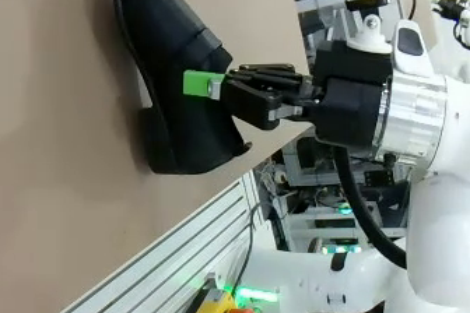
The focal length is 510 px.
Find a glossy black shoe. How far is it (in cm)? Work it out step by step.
Position in the image: (188, 132)
Opposite edges: (130, 51), (212, 33)
Size in the image = sqrt((212 - 130)^2 + (51 - 33)^2) = 84 px
Actual size ≈ 8.2 cm
Depth = focal length * actual size / size in the image = 510 * 8.2 / 84 = 49.8 cm
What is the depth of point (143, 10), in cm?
44.9
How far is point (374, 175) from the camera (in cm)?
265.9
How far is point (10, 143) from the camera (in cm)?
40.2
